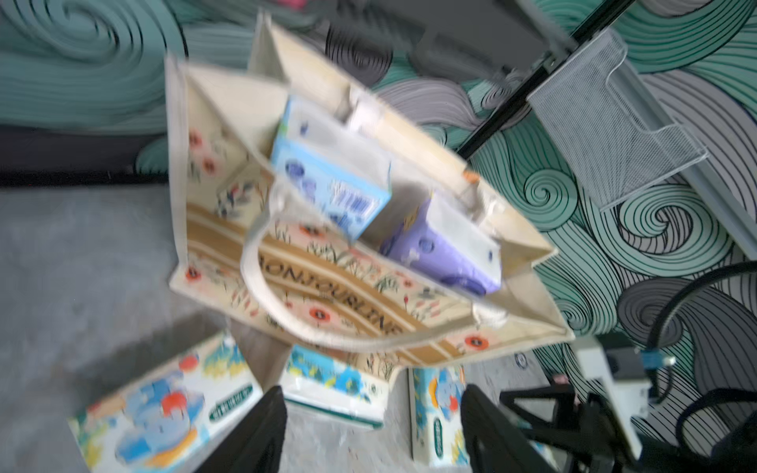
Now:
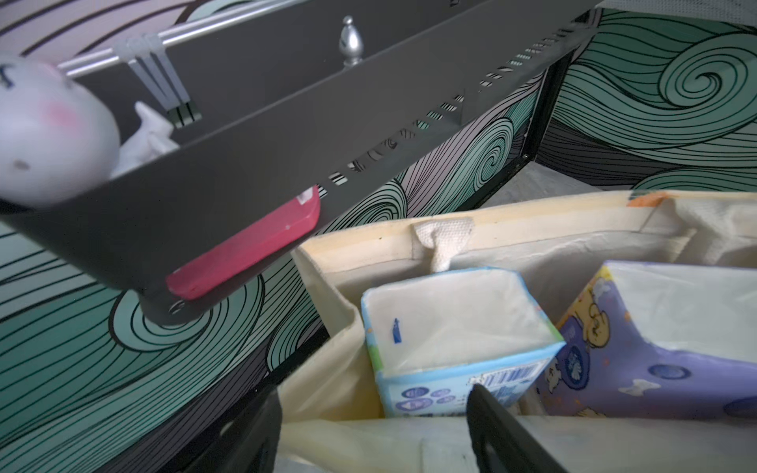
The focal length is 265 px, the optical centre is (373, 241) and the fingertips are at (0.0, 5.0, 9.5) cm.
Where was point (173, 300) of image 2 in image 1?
out of view
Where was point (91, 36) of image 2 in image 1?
out of view
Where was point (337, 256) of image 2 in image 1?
[289, 61]
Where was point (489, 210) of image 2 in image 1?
[395, 114]
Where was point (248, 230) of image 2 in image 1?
out of view
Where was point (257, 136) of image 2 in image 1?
out of view
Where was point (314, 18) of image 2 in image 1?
out of view
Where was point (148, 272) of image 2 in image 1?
out of view
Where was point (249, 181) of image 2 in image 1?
out of view
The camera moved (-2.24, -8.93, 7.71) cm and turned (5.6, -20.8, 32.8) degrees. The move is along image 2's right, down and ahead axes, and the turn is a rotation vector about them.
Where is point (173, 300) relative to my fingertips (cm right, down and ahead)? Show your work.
Match in image 1: out of view, so can't triangulate
Depth ≈ 11.3 cm
Right of the camera ≈ -8.5 cm
Down from the camera ≈ 2.3 cm
Offset = (right, down, depth) - fingertips = (-8.5, 2.3, 11.3) - (0.0, 5.0, 9.5) = (-8.5, -2.7, 1.8) cm
Between the fingers? no
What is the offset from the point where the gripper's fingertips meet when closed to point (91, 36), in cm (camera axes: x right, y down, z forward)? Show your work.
Match in image 1: out of view, so can't triangulate
Depth ≈ 14.9 cm
Right of the camera ≈ -15.9 cm
Down from the camera ≈ -10.8 cm
Offset = (right, down, depth) - fingertips = (-15.9, -10.8, 14.9) - (0.0, 5.0, 9.5) = (-15.9, -15.8, 5.4) cm
Between the fingers? no
